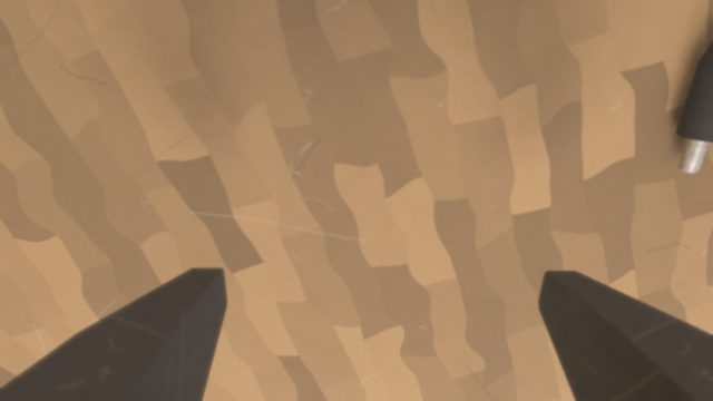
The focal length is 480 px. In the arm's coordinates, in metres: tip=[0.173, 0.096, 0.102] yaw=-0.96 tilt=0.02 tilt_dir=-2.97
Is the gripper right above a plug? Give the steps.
Plug: pixel (697, 115)
Going straight down, the gripper lands at: (377, 215)
Error right in the picture ≈ 0.088 m
Error up in the picture ≈ 0.038 m
Picture right, in the arm's axes = (cos(yaw), sin(yaw)) = (cos(-0.96), sin(-0.96)) = (0.574, -0.819)
Picture up, in the arm's axes = (-sin(yaw), cos(yaw)) = (0.819, 0.574)
Move = error right × picture right + error up × picture up = 0.088 × (0.574, -0.819) + 0.038 × (0.819, 0.574) = (0.082, -0.050) m
Target = tip + move = (0.173, 0.096) + (0.082, -0.050) = (0.255, 0.046) m
Length of the move = √(0.082² + (-0.050)²) = 0.096 m
Lined up (within 0.02 m)? 0.096 ≥ 0.02, so no
